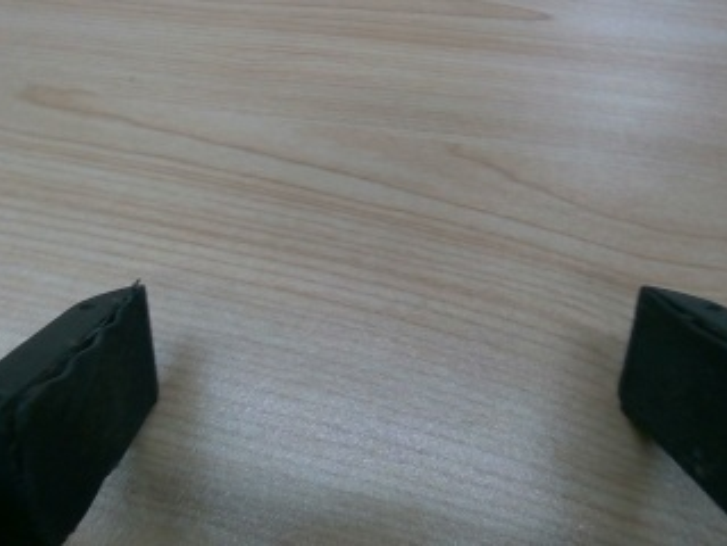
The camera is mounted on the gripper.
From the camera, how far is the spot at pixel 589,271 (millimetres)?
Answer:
112 millimetres.
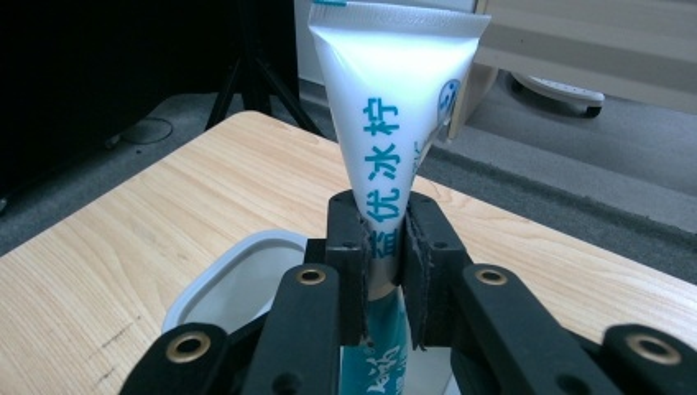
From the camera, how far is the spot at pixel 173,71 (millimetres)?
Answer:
1408 millimetres.
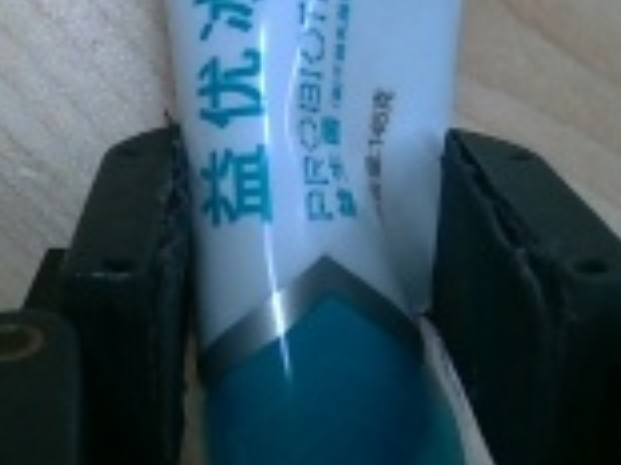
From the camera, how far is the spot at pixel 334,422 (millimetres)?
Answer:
84 millimetres.
